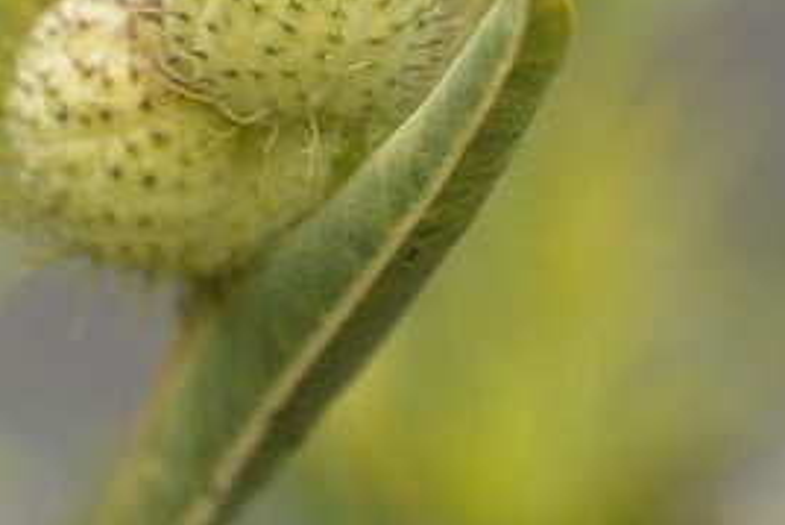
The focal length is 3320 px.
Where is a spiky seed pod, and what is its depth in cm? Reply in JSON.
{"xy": [139, 145], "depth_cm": 29.3}
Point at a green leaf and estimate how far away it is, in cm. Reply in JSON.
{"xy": [285, 356], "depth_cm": 28.7}
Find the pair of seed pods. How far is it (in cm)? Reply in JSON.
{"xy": [227, 65], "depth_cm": 28.9}
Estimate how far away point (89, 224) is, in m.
0.297
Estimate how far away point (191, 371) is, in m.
0.298
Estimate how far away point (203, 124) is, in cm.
29.4
